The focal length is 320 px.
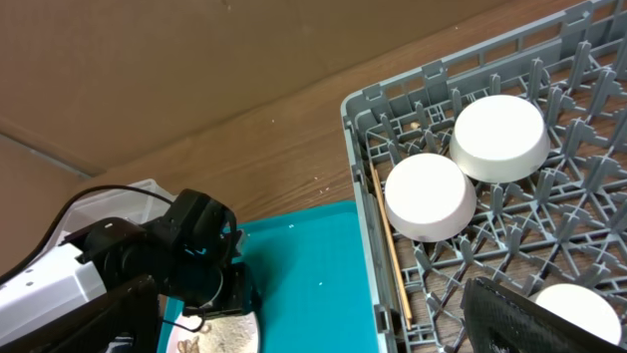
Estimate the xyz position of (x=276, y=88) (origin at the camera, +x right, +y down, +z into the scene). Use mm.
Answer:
(-85, -203, 745)

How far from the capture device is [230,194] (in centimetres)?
69.1

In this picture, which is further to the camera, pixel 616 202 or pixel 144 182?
pixel 144 182

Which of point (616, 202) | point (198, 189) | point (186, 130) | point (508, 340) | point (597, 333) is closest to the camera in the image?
point (508, 340)

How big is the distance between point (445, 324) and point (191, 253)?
1.069 feet

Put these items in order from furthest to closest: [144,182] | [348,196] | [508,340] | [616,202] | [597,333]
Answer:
[144,182] → [348,196] → [616,202] → [597,333] → [508,340]

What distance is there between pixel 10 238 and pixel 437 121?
1082 mm

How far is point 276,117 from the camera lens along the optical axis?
0.742m

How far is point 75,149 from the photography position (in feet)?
2.950

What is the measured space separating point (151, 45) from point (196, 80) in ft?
0.365

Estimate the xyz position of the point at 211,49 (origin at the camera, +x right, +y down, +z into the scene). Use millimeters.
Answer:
(-206, -258, 651)

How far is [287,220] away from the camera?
58.0cm

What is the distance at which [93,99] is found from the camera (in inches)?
29.40

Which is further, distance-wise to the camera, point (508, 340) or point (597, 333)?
point (597, 333)

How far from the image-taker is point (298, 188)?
0.615m

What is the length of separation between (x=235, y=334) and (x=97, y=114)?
0.638 meters

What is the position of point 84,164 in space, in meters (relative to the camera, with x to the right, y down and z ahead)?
(-0.689, -0.037, 0.959)

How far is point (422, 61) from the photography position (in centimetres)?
62.6

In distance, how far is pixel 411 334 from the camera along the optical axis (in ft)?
1.326

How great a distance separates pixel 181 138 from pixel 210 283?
56.4 centimetres

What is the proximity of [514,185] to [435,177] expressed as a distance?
0.108 metres

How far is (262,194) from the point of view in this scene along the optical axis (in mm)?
649

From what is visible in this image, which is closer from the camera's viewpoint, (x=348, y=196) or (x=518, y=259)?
(x=518, y=259)
